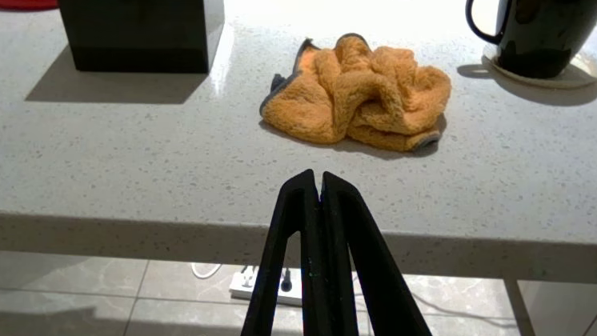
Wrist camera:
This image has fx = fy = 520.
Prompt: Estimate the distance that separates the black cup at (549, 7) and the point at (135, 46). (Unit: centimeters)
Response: 37.0 centimeters

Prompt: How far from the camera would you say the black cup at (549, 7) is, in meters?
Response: 0.477 meters

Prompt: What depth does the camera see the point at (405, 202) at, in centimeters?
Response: 37.3 centimeters

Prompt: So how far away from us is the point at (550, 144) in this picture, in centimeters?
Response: 43.7 centimeters

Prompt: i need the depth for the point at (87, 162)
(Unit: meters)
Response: 0.397 meters

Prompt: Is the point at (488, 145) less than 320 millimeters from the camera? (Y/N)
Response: N

